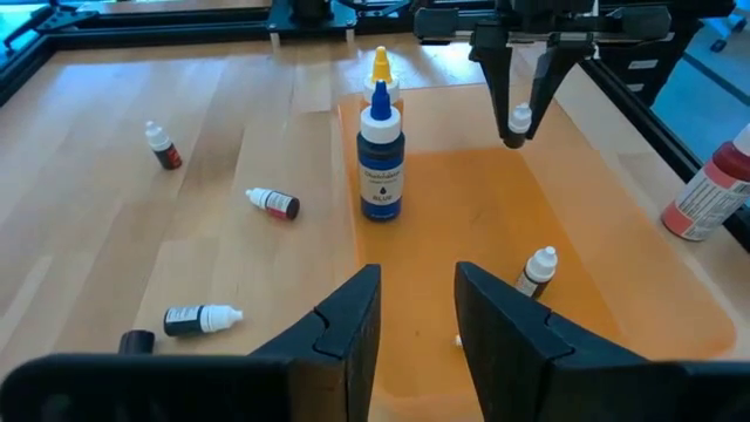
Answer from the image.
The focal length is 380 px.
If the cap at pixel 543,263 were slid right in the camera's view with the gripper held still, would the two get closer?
No
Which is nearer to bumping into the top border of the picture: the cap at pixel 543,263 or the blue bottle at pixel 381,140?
The blue bottle
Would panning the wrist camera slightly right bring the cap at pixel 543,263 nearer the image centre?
Yes
